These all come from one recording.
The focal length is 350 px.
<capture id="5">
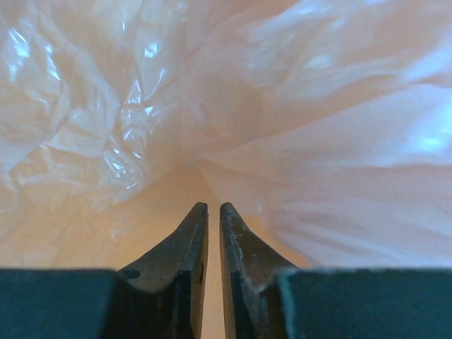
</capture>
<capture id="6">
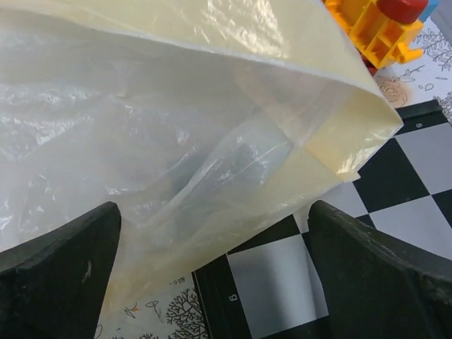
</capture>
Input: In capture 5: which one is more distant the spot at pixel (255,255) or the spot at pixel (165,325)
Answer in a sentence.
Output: The spot at pixel (255,255) is more distant.
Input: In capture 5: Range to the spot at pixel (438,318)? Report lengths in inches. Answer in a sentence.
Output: It's about 1.2 inches away.
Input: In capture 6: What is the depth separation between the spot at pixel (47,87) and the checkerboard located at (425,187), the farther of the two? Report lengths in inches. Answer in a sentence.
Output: Depth difference is 0.9 inches.
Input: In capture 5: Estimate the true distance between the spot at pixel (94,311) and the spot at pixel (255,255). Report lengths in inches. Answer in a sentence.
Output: It comes to 2.3 inches.
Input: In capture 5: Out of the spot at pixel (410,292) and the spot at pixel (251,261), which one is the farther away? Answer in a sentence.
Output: The spot at pixel (251,261) is further.
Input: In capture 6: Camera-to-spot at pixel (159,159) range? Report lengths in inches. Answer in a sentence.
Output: It's 6.2 inches away.
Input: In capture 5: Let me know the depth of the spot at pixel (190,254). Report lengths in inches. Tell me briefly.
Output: Roughly 3.6 inches.
